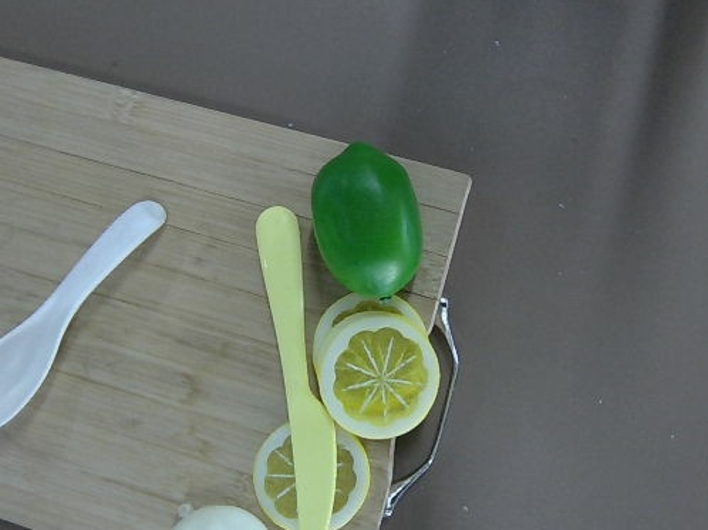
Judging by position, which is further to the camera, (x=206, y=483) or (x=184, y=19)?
(x=184, y=19)

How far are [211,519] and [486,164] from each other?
0.224m

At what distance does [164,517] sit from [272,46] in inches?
10.07

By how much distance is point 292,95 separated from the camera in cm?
35.8

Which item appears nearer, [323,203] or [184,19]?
[323,203]

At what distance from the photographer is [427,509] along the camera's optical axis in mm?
340

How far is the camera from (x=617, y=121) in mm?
332

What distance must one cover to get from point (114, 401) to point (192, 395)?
1.67 inches

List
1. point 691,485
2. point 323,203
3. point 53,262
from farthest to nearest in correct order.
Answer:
point 53,262
point 691,485
point 323,203

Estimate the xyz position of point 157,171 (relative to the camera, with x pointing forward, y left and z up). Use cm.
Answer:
(35.1, 10.3, 4.9)

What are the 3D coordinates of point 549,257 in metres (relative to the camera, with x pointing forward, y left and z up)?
(0.335, -0.101, 0.004)

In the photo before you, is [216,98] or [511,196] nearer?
[511,196]

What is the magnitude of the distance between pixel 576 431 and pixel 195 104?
267 millimetres

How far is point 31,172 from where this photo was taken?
0.360 meters

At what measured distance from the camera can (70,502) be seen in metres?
0.352

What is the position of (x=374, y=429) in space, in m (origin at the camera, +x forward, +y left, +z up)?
(0.313, -0.010, -0.079)

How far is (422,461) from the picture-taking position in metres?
0.340

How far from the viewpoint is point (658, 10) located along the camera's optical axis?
330 millimetres

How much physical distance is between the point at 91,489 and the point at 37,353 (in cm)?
7.7

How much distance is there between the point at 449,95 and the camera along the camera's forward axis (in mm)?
345

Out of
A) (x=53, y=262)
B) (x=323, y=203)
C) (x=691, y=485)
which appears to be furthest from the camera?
(x=53, y=262)

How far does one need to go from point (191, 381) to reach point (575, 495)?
205 mm

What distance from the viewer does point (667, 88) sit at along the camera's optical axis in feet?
1.078
